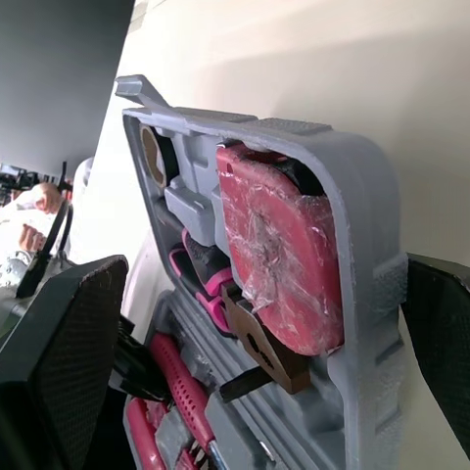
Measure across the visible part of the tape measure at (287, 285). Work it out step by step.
Real size ≈ 5.2 cm
Edge pixels: (271, 164), (296, 352)
Apparent size = √((296 − 271)² + (352 − 164)²) = 190 px
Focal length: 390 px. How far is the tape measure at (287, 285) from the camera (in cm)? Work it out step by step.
Depth = focal length × real size / apparent size = 390 × 5.2 / 190 = 10.7 cm
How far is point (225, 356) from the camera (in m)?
0.200
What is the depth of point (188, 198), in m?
0.182
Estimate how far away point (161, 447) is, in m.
0.246
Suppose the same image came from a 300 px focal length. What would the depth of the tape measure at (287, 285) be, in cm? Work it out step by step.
Depth = focal length × real size / apparent size = 300 × 5.2 / 190 = 8.2 cm
